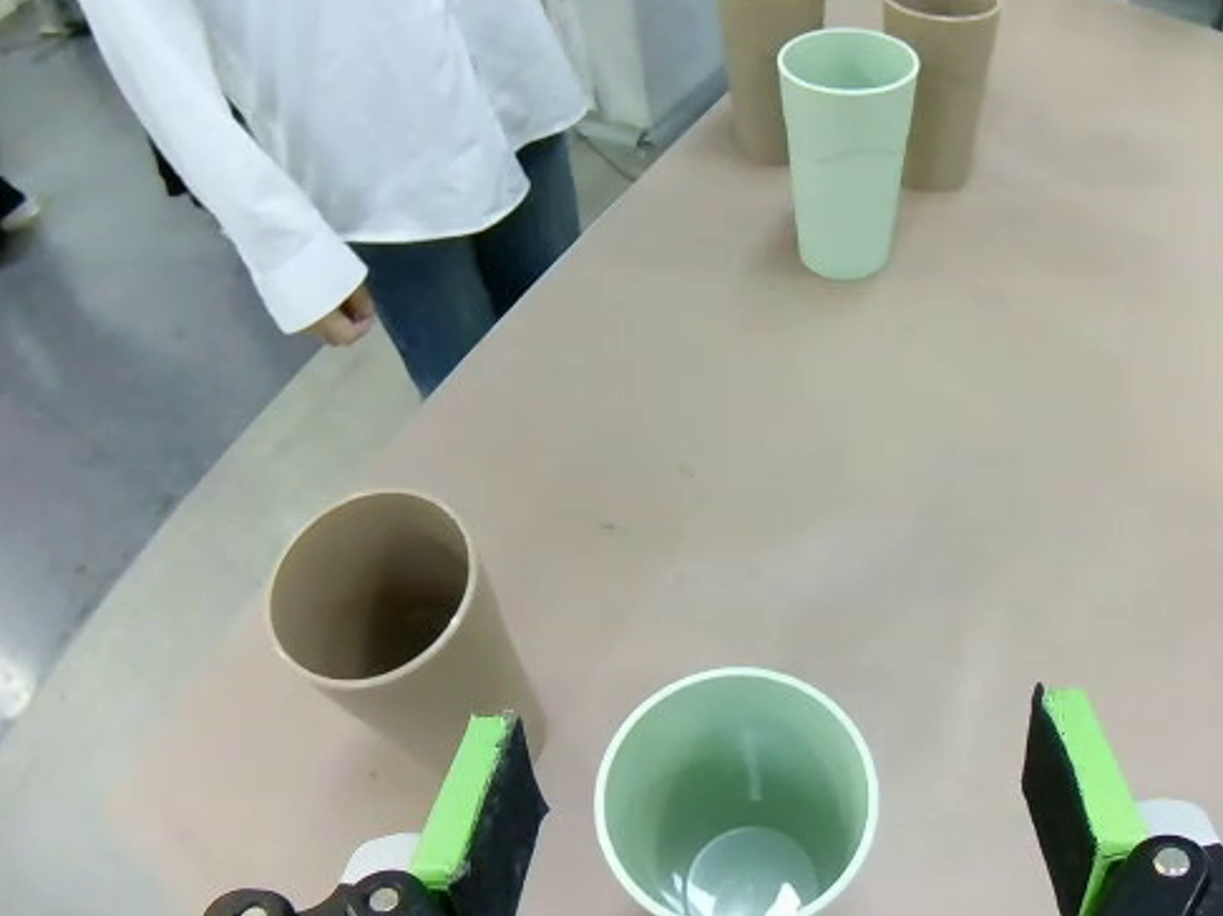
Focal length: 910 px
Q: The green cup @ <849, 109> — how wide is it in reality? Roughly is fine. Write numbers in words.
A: seventy-three millimetres
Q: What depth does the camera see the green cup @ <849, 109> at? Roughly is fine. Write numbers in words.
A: five hundred eleven millimetres
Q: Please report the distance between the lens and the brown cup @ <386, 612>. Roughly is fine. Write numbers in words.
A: three hundred ninety-six millimetres
